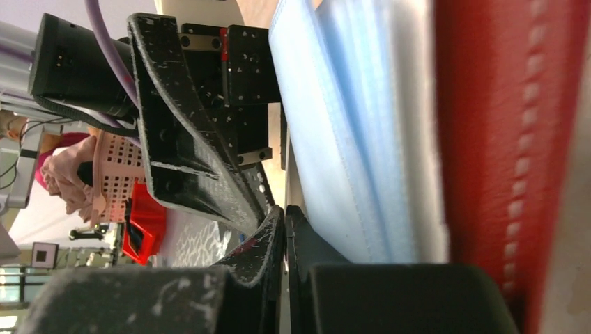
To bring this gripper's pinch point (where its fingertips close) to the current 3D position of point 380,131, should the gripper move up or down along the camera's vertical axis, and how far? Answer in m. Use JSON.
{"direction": "up", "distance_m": 0.035}

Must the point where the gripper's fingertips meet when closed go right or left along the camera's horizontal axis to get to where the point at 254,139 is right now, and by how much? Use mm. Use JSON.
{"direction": "left", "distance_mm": 27}

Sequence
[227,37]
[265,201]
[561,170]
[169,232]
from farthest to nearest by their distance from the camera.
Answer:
[169,232]
[265,201]
[227,37]
[561,170]

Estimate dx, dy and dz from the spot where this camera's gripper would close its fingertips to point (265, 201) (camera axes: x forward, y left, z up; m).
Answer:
(0.148, 0.025, -0.011)

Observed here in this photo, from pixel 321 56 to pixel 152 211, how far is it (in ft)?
2.295

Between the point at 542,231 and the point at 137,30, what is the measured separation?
193 millimetres

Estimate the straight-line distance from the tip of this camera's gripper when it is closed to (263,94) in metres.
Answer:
0.097

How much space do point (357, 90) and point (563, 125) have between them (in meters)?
0.072

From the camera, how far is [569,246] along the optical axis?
0.097 meters

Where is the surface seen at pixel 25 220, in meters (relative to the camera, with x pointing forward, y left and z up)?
(2.486, 2.257, -0.428)

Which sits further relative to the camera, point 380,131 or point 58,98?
point 58,98

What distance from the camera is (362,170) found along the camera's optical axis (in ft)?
0.371

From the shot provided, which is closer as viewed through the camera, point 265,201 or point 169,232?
point 265,201

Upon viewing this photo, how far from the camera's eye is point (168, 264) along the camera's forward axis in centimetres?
60.2

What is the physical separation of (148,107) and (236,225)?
8.1 centimetres

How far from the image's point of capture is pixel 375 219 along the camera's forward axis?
0.351ft

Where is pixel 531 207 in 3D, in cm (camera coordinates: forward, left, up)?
(10.6, -8.4, -1.3)

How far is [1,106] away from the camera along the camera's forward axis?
2.030 feet

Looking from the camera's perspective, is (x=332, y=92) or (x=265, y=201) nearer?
(x=332, y=92)

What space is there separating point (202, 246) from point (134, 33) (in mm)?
341

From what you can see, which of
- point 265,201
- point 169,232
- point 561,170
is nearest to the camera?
point 561,170

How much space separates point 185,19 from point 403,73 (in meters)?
0.140

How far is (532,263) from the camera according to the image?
0.103m

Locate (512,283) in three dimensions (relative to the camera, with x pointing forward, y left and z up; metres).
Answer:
(0.105, -0.077, -0.041)

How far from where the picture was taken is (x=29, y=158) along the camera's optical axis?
647 mm

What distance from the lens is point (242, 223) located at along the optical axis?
14.1cm

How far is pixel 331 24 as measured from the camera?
0.120 m
